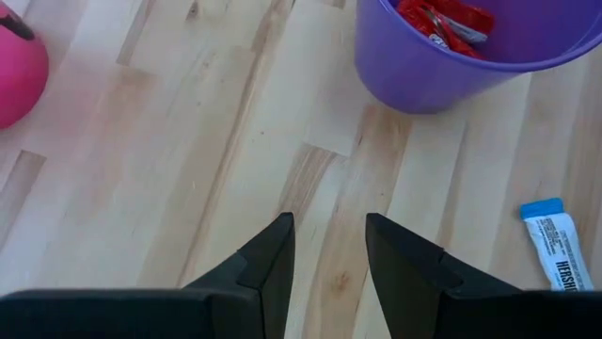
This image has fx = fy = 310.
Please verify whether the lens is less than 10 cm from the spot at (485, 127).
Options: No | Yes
No
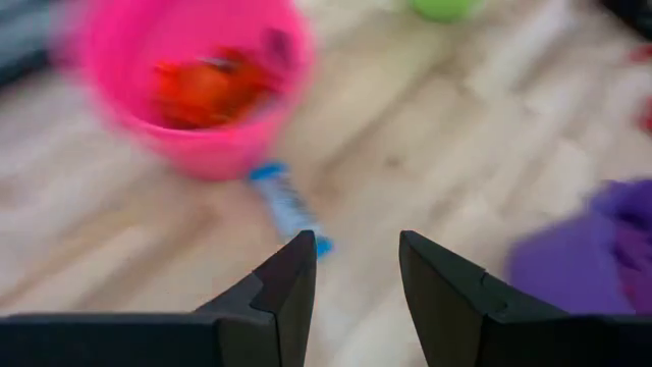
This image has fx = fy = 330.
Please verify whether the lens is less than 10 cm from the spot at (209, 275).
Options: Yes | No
No
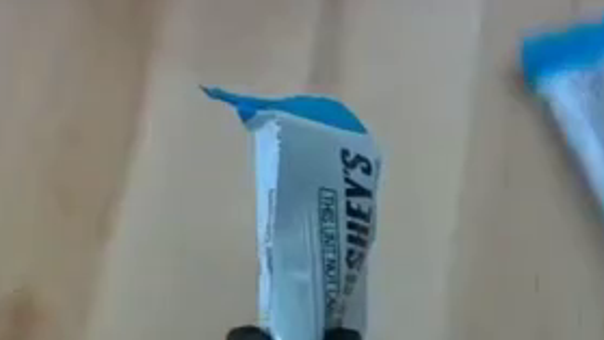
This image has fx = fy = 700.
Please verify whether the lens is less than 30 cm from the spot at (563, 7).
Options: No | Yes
Yes
